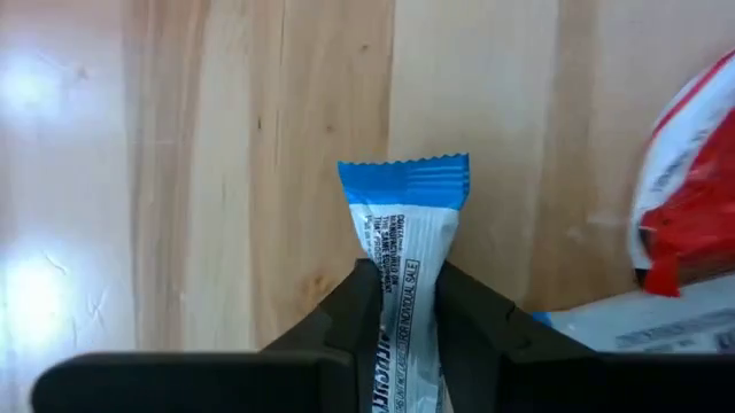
The range from the camera to the blue-and-white candy located at (403, 240) is 4 in.
Between the spot at (258, 244) and the red candy located at (689, 182), the greater distance from the camera belongs to the spot at (258, 244).
In camera coordinates, the spot at (216, 76) has a depth of 5 in.
The spot at (414, 171) appears at a camera distance of 4 in.
The depth of the spot at (343, 78) is 4 in.
